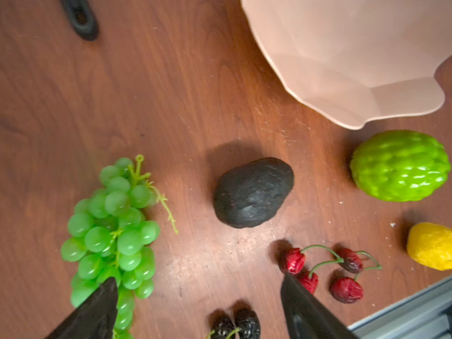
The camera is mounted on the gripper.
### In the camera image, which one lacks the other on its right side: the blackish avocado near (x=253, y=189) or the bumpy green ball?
the bumpy green ball

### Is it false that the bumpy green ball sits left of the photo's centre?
yes

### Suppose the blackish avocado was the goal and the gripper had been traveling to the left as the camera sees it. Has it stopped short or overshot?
overshot

